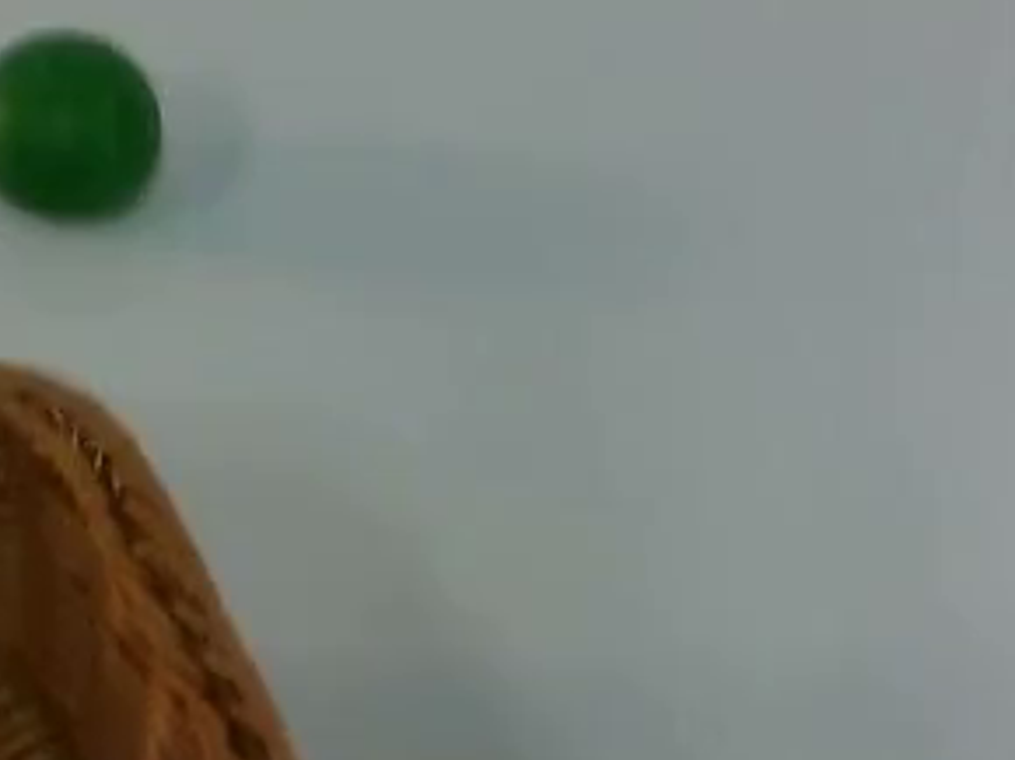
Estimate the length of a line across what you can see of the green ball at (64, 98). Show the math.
Physical size ≈ 4.1 cm
Endpoints: (64, 33), (64, 215)
Apparent size = 215 - 33 = 182 px
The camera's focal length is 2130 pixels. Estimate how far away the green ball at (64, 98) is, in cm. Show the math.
Depth = focal length × physical size / apparent size = 2130 × 4.1 / 182 = 48.0 cm
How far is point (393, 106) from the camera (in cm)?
53.3
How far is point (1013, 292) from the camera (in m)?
0.506
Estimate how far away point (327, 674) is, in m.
0.457
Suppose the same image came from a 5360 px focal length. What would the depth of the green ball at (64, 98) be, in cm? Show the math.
Depth = focal length × physical size / apparent size = 5360 × 4.1 / 182 = 120.7 cm
